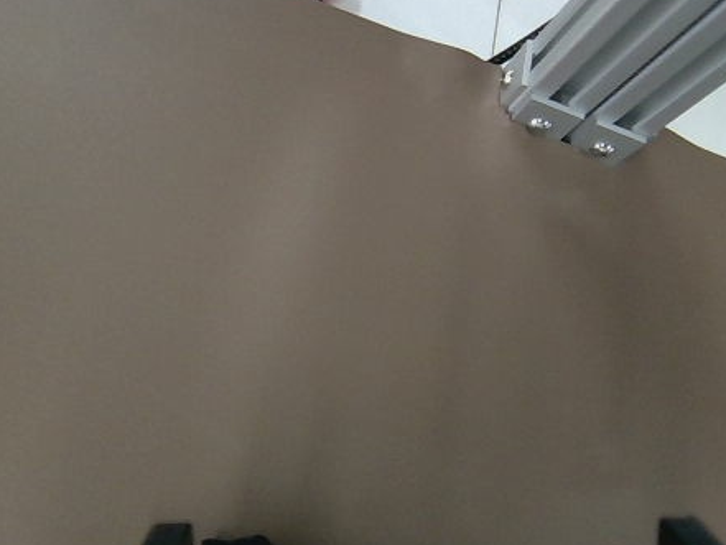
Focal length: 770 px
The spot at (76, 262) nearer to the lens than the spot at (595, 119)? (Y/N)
Y
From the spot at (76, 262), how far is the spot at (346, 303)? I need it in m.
~0.097m
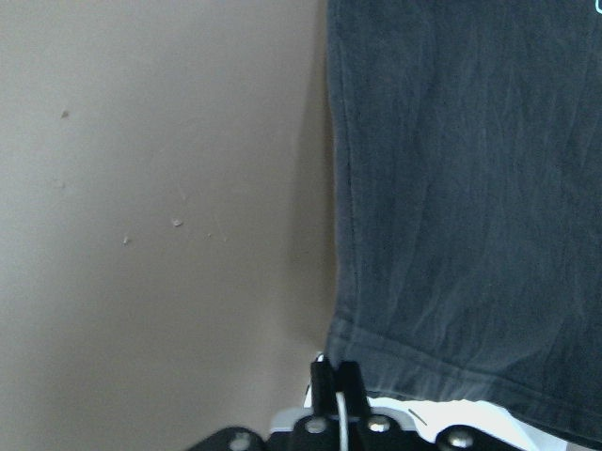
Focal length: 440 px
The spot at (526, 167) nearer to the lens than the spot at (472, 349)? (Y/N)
N
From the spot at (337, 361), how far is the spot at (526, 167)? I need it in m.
~0.175m
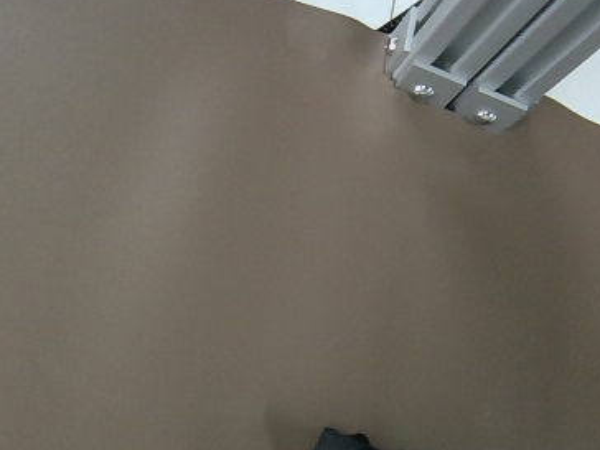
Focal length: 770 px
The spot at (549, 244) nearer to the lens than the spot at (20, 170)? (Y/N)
N
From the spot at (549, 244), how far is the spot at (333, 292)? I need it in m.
~0.115m
